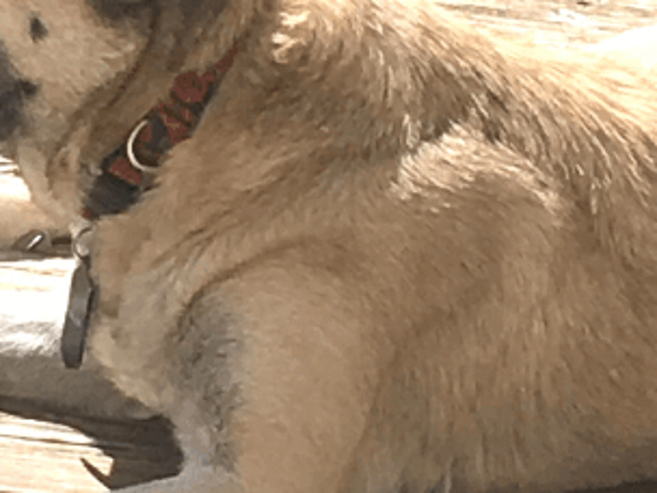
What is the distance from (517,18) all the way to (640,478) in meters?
1.58

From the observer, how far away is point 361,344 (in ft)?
9.43

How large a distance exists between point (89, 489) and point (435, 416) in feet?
1.65

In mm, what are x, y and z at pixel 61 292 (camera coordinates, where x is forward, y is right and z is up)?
(3390, -424, -74)

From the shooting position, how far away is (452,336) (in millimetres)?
2986

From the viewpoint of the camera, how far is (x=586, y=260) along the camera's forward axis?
119 inches

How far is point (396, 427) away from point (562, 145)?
46 cm

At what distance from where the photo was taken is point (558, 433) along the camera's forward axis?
309 cm

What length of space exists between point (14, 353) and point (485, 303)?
0.75 meters

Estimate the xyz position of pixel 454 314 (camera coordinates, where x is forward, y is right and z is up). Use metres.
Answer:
(2.98, 0.17, -0.09)

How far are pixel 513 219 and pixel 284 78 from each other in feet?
1.23

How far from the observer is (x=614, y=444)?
312cm

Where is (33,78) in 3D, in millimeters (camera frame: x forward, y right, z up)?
(2840, -393, 223)

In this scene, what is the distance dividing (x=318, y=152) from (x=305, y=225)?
104 millimetres

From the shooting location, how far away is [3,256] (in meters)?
3.64

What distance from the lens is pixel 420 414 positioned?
301 cm

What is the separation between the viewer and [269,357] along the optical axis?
282 cm

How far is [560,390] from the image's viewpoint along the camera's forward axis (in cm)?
305
